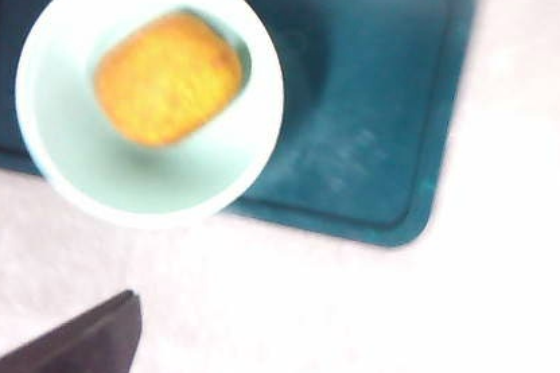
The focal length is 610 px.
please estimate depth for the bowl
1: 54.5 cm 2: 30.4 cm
2
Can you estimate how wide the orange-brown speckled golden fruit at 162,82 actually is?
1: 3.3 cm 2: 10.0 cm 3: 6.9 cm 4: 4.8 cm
3
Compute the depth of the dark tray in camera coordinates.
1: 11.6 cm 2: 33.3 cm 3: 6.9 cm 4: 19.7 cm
2
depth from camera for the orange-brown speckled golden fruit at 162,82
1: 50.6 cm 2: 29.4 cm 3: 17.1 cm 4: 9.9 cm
2
